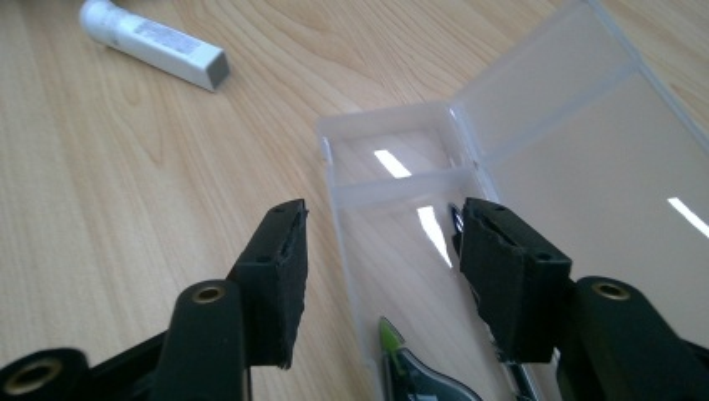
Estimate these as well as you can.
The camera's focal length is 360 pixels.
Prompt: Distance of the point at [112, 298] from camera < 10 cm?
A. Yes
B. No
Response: B

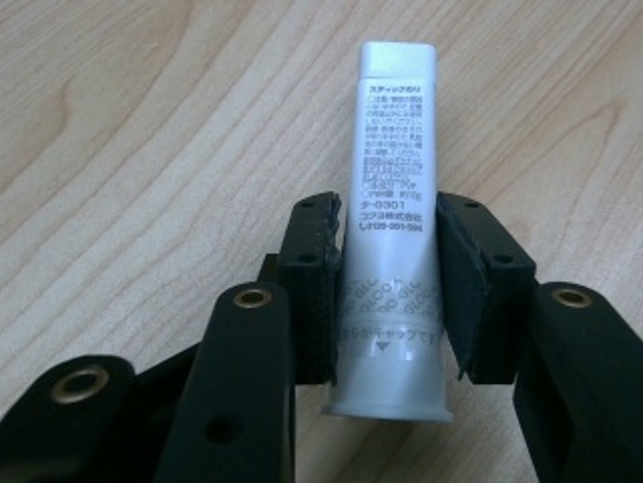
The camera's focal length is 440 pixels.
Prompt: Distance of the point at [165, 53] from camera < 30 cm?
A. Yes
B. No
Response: A

